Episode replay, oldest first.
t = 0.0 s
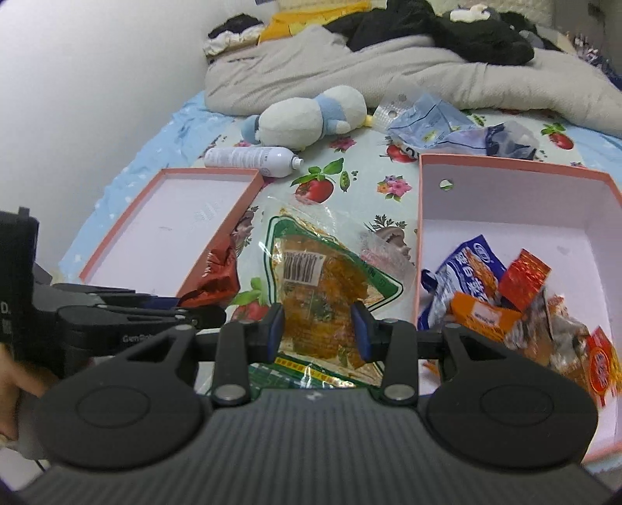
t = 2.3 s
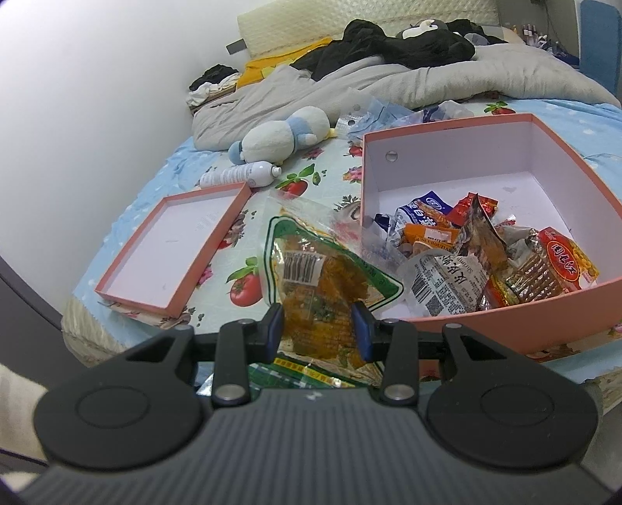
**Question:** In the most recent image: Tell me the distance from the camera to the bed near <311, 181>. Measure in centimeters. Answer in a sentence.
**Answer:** I'd say 61.0 cm.

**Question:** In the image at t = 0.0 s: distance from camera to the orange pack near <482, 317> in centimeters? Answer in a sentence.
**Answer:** I'd say 26.7 cm.

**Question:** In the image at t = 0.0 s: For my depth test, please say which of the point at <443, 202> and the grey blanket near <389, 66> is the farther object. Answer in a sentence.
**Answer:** That would be the grey blanket near <389, 66>.

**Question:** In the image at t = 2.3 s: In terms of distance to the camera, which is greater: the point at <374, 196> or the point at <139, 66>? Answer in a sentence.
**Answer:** The point at <139, 66> sits farther back.

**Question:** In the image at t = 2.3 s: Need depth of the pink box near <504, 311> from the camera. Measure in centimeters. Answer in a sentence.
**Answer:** It's 17.0 cm away.

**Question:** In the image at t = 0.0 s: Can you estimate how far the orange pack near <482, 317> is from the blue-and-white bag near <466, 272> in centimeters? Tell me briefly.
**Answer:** Estimated: 6.4 cm.

